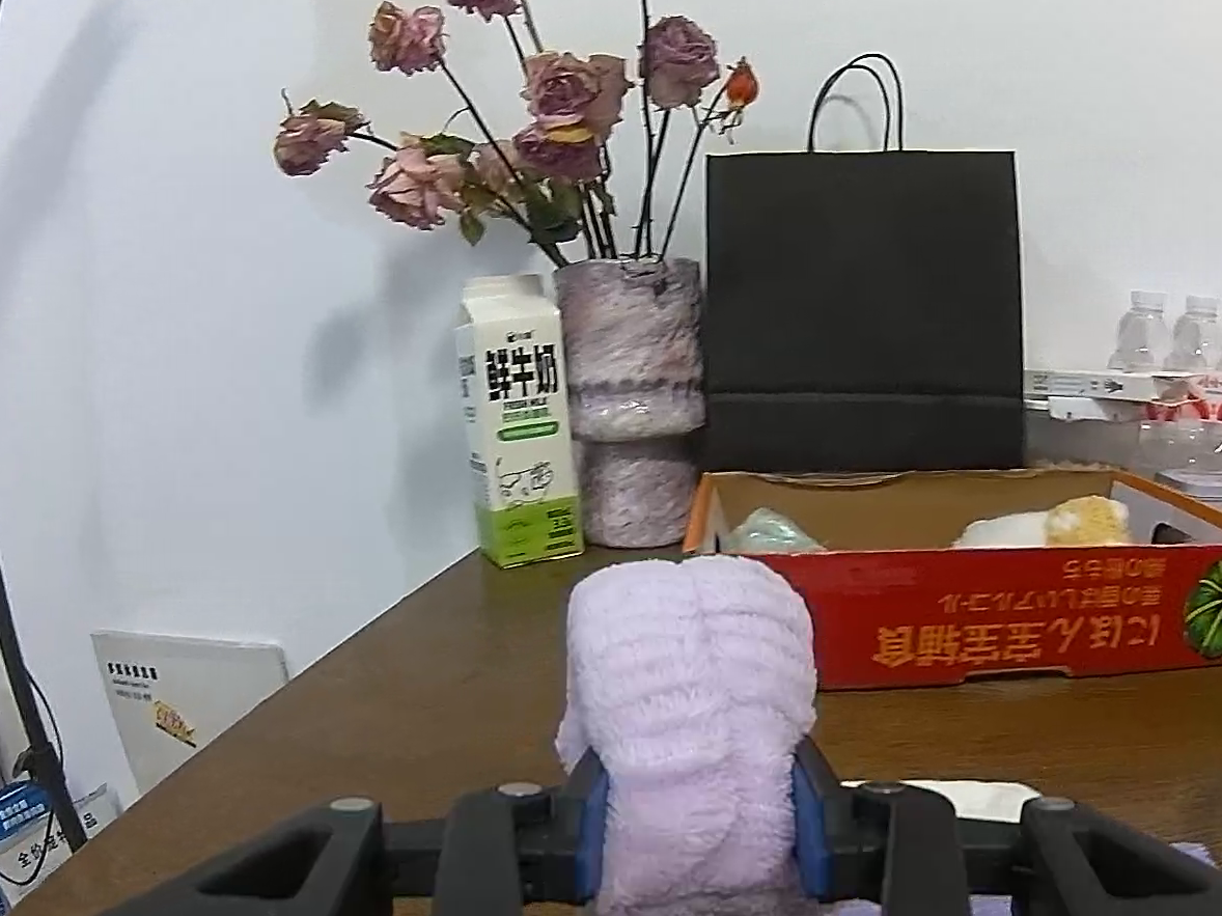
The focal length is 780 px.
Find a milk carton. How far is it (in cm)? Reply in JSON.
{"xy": [508, 338], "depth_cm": 57.0}
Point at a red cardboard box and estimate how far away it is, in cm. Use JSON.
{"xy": [906, 609], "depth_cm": 35.2}
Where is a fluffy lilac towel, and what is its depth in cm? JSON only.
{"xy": [693, 675], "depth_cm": 14.2}
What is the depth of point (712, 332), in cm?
59.9
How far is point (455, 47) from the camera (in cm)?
64.9
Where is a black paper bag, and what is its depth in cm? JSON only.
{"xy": [860, 324], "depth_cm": 57.9}
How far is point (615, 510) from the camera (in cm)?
64.6
